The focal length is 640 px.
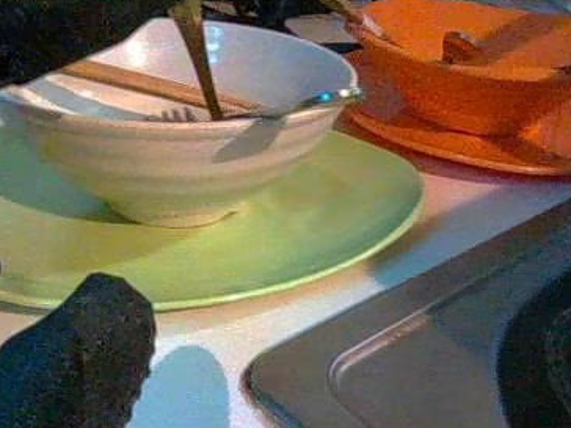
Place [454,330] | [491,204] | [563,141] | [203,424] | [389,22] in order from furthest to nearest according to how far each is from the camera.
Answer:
[389,22]
[563,141]
[491,204]
[454,330]
[203,424]

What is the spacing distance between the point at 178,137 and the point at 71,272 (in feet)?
0.25

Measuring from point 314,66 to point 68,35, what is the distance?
0.18m

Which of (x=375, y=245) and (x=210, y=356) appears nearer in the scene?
(x=210, y=356)

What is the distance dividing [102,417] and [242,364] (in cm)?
13.6

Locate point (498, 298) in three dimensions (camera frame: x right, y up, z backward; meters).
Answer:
(0.088, -0.035, -0.255)

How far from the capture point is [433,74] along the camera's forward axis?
35.1 cm

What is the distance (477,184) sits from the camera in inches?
13.65

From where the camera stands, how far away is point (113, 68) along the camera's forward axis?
29.7cm

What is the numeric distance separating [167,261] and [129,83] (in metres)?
0.09

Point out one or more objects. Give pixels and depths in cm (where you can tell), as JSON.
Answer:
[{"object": "handle", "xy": [198, 57], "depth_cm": 25.5}, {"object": "light green plate", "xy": [283, 223], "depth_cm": 28.3}, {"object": "spoon", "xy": [295, 102]}]

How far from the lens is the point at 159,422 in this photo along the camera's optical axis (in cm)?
19.2

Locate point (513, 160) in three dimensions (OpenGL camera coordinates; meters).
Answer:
(0.131, 0.030, -0.360)

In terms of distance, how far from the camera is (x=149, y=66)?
0.31 m

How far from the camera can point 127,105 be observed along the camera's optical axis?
298mm

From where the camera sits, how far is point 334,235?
0.27 meters

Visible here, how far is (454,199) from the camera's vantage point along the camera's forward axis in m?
0.33

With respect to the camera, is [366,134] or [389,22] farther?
[389,22]
